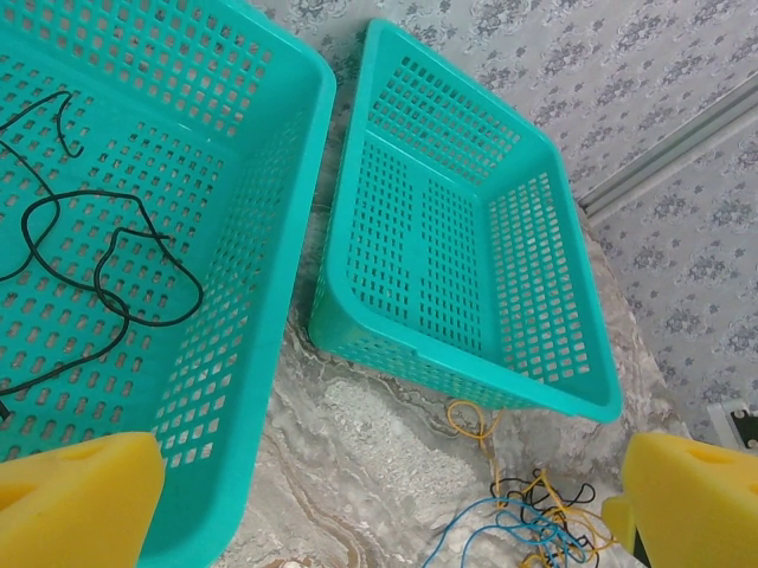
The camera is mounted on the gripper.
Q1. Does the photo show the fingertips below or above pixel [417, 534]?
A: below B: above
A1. B

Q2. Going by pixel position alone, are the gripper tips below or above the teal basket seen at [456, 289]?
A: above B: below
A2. B

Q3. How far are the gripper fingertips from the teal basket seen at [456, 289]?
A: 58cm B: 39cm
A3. B

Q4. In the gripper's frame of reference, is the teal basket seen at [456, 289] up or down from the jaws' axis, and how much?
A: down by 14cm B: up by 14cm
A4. A

